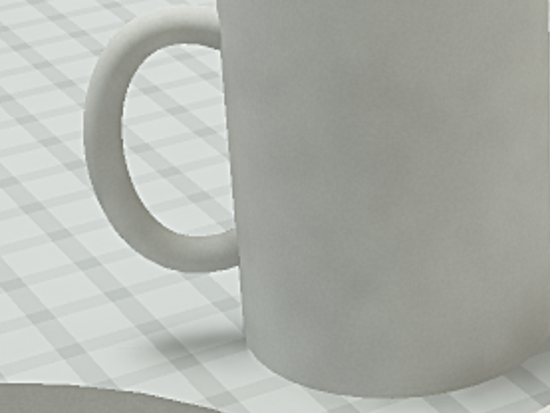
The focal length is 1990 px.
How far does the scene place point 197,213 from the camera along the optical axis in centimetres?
61.4

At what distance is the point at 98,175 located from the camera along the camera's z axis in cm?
51.5

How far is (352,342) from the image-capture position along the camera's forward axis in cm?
50.2

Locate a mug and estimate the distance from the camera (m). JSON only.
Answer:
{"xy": [368, 137], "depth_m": 0.476}

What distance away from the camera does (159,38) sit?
0.500 meters

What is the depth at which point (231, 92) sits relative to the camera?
501 mm

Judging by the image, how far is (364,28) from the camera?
1.523 feet
